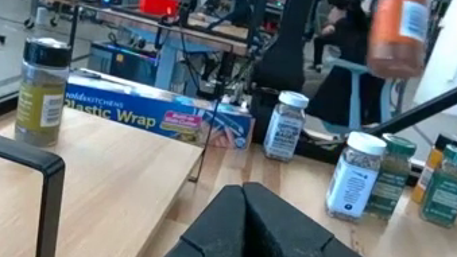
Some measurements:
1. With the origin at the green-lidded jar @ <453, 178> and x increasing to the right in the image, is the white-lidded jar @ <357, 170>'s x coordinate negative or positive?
negative
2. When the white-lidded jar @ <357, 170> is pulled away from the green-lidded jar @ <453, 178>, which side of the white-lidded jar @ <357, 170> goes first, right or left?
left
